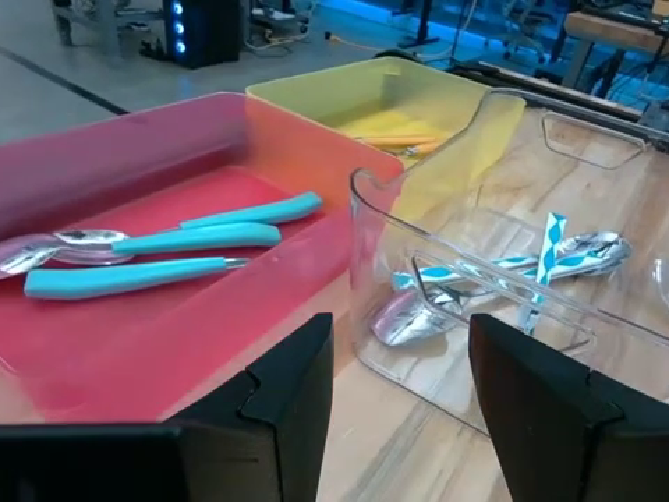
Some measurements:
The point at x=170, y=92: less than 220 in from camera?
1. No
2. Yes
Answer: 2. Yes
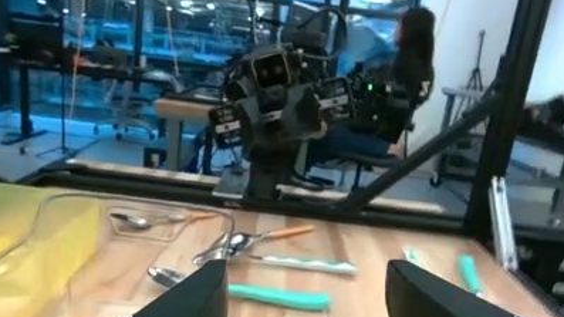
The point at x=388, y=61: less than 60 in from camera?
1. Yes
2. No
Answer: 2. No
